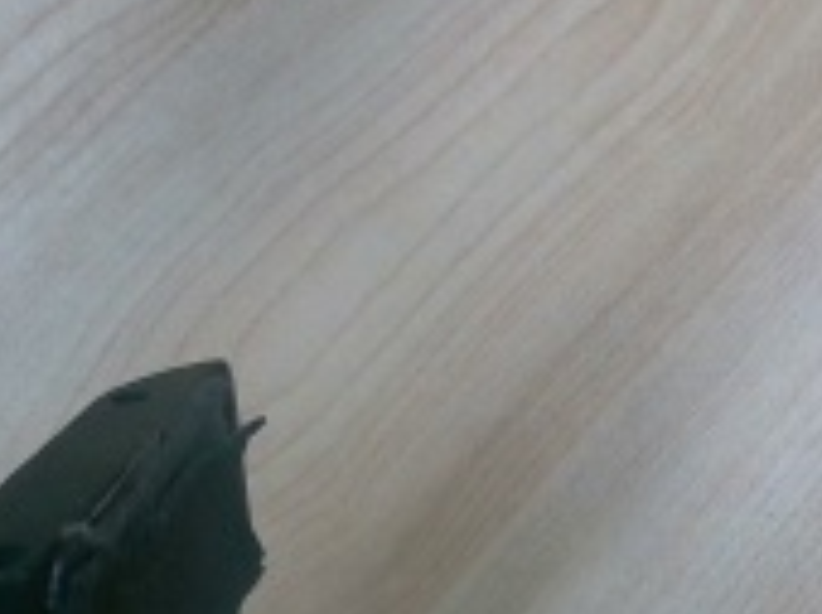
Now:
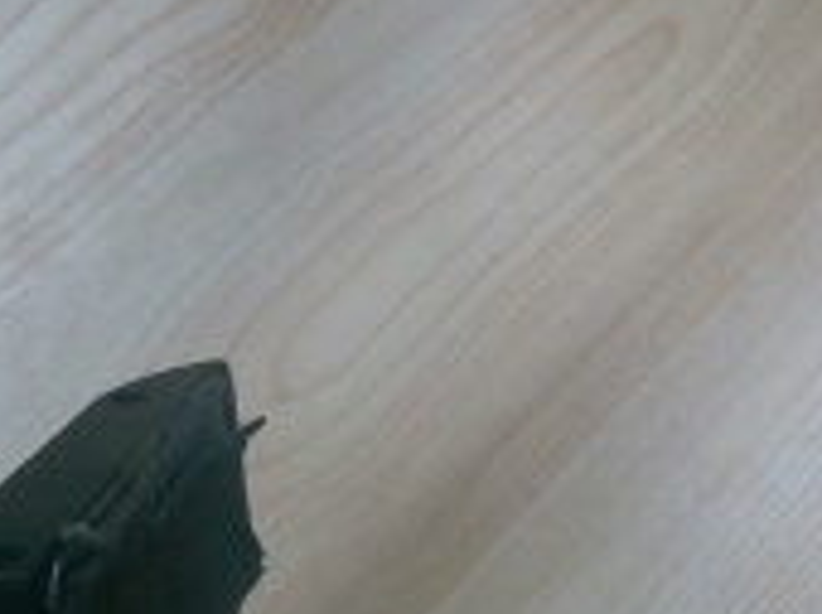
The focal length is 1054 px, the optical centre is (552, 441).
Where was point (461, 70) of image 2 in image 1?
[421, 40]
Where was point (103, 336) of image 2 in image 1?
[31, 350]
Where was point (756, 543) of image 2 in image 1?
[754, 557]
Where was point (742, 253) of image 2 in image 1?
[735, 239]
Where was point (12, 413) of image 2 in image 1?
out of view
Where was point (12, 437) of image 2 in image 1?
out of view
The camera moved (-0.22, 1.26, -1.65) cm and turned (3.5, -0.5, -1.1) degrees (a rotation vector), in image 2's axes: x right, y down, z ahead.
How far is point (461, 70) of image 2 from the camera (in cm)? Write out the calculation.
Same point in image 1: (421, 40)
Lens distortion: small
With the camera's turn undone = (421, 40) rotated by (-3.5, 0.5, 1.1) degrees = (440, 110)
Disparity in y = 110 - 70 = 40 px
Pixels from centre = 110 - 441 = -331 px
Depth = (focal length * move down - pixels from centre * move ahead) / disparity = (1054 * 1.26 - (-331) * (-1.65)) / 40 = (1328.04 - 546.15) / 40 = 781.89 / 40 = 19.5 cm
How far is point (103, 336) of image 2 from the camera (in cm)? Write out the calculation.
Same point in image 1: (31, 350)
Lens distortion: small
With the camera's turn undone = (31, 350) rotated by (-3.5, 0.5, 1.1) degrees = (45, 405)
Disparity in y = 405 - 336 = 69 px
Pixels from centre = 405 - 441 = -36 px
Depth = (focal length * move down - pixels from centre * move ahead) / disparity = (1054 * 1.26 - (-36) * (-1.65)) / 69 = (1328.04 - 59.4) / 69 = 1268.64 / 69 = 18.4 cm
